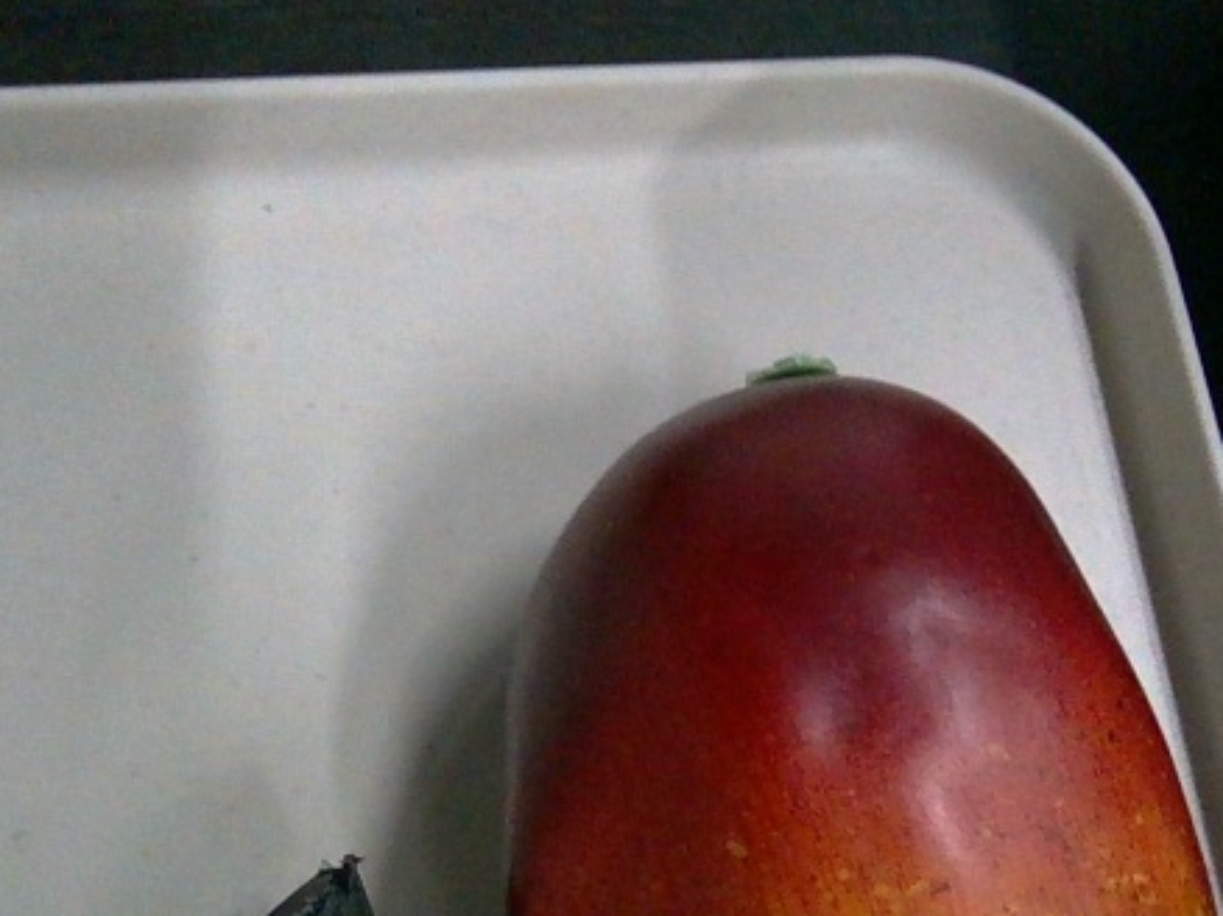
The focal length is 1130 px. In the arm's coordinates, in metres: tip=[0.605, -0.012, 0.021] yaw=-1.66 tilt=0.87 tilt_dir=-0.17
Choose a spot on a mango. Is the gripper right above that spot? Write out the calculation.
Mango: pixel (886, 855)
Where the gripper would land: (812, 874)
Gap right in the picture ≈ 0.001 m
Gap up in the picture ≈ -0.002 m
Picture right, in the arm's axes = (cos(yaw), sin(yaw)) = (cos(-1.66), sin(-1.66)) = (-0.089, -0.996)
Picture up, in the arm's axes = (-sin(yaw), cos(yaw)) = (0.996, -0.089)
Move = gap right × picture right + gap up × picture up = 0.001 × (-0.089, -0.996) + (-0.002) × (0.996, -0.089) = (-0.002, -0.001) m
New position = tip + move = (0.605, -0.012) + (-0.002, -0.001) = (0.603, -0.013) m
Length of the move = √((-0.002)² + (-0.001)²) = 0.002 m
Lined up (within 0.02 m)? 0.002 < 0.02, so yes
